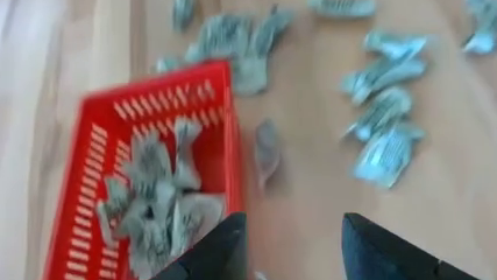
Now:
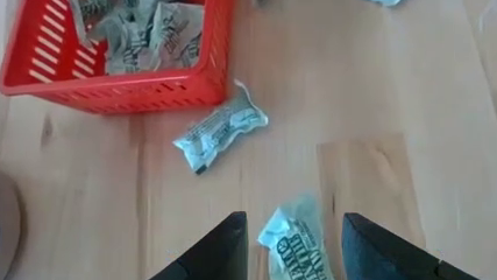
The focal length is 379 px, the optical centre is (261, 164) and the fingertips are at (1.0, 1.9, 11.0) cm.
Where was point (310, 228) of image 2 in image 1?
out of view
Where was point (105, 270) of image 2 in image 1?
out of view
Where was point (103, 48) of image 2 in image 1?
[125, 241]
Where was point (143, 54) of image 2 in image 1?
[167, 252]
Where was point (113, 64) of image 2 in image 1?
[137, 261]
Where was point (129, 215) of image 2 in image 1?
out of view
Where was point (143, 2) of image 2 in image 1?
[161, 198]
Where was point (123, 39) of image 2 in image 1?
[146, 236]
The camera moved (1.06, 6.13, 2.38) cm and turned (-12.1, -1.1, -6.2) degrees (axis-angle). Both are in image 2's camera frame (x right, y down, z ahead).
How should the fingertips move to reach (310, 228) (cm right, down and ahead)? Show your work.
In image 1: out of view, so can't triangulate
Depth by eye ≈ 17.7 cm
Right of the camera = (x − centre x) × depth / focal length = (310 − 261) × 17.7 / 379 = 2.3 cm
Down from the camera = (y − centre y) × depth / focal length = (228 − 164) × 17.7 / 379 = 3.0 cm
Offset = (right, down, depth) − fingertips = (2.3, 3.0, 17.7) − (1.0, 1.9, 11.0) = (1.3, 1.1, 6.7) cm
Would the fingertips close on that exact spot? no
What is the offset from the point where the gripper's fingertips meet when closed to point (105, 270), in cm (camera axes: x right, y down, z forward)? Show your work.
In image 1: out of view, so can't triangulate
Depth by eye ≈ 20.2 cm
Right of the camera = (x − centre x) × depth / focal length = (105 − 261) × 20.2 / 379 = -8.3 cm
Down from the camera = (y − centre y) × depth / focal length = (270 − 164) × 20.2 / 379 = 5.6 cm
Offset = (right, down, depth) − fingertips = (-8.3, 5.6, 20.2) − (1.0, 1.9, 11.0) = (-9.3, 3.7, 9.2) cm
Would the fingertips close on that exact spot? no
